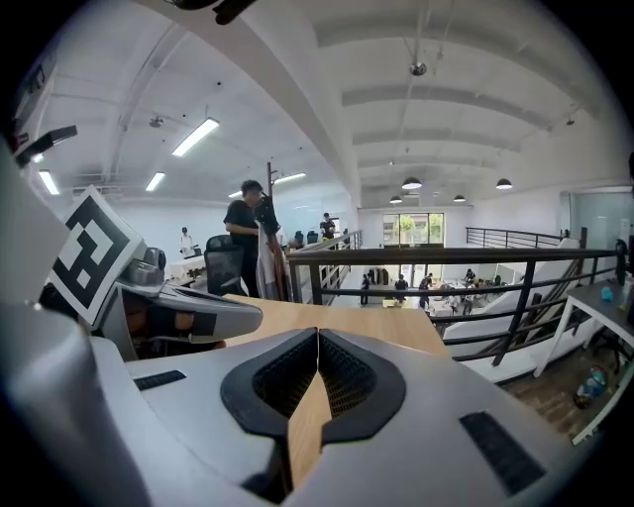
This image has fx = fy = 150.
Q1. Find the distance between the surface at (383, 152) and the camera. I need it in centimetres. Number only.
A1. 376.3

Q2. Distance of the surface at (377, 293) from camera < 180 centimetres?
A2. yes

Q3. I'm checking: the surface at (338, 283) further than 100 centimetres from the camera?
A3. yes

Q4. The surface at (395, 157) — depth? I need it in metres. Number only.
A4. 4.044

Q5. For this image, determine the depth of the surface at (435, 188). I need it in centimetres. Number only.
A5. 487.3

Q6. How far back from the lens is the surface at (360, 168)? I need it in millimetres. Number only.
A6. 4779

